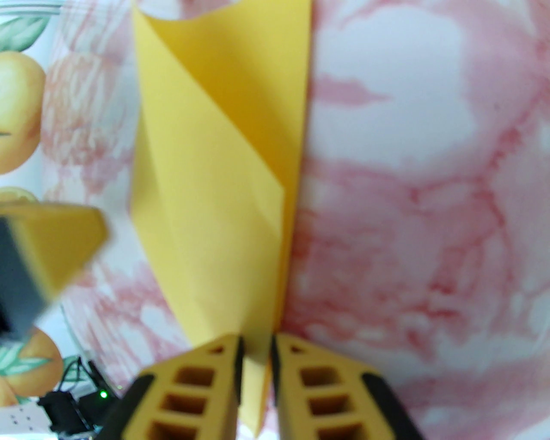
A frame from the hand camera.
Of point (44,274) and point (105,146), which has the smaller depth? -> point (44,274)
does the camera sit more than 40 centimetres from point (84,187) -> no
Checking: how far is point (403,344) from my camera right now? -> 6.4 centimetres
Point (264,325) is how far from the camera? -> 8.8 centimetres
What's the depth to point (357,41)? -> 6.1 centimetres
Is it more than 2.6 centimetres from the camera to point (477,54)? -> yes
